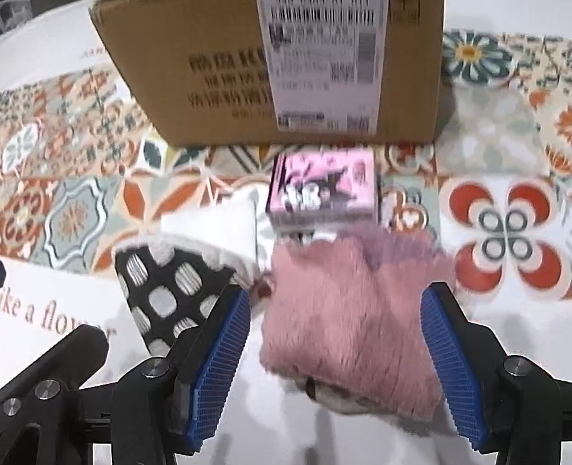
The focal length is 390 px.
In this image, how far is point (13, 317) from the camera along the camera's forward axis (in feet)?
0.954

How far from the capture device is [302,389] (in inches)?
8.48

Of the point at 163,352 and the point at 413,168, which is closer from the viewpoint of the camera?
the point at 163,352

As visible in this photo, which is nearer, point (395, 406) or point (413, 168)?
point (395, 406)

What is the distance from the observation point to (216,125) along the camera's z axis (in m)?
0.289

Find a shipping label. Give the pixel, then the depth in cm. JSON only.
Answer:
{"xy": [323, 49], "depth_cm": 20.9}

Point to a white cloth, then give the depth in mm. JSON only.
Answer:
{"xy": [216, 225], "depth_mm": 282}

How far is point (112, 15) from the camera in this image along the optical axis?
20.4cm

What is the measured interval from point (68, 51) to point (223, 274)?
54.6cm

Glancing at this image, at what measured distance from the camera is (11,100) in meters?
0.497

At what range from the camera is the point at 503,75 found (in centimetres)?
28.9

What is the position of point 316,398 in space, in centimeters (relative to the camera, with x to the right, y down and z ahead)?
(1.5, 9.4, 20.6)

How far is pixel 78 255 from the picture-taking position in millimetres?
302

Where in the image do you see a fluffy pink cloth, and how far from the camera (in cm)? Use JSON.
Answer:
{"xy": [354, 329], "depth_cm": 18.1}

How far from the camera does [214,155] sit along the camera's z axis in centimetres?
31.7

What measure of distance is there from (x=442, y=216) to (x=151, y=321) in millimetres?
199

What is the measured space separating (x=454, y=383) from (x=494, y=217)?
0.608 ft

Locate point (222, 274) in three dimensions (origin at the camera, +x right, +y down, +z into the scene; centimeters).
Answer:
(-3.6, 2.4, 21.6)

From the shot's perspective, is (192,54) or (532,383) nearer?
(532,383)

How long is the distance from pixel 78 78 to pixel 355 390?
1.692 ft
